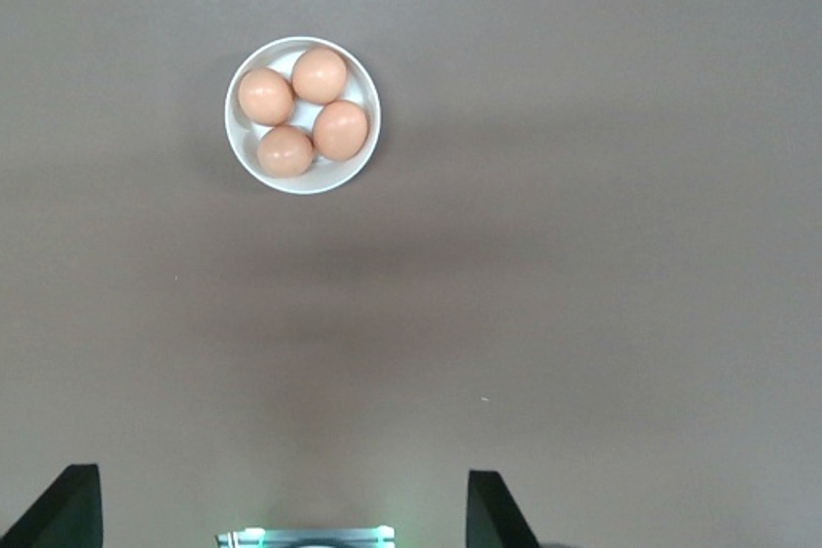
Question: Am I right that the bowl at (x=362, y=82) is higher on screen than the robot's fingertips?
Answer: yes

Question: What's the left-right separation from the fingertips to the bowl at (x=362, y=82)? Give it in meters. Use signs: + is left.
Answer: -0.039

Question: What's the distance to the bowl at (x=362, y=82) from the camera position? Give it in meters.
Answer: 0.477

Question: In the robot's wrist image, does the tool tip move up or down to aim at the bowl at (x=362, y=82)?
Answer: up

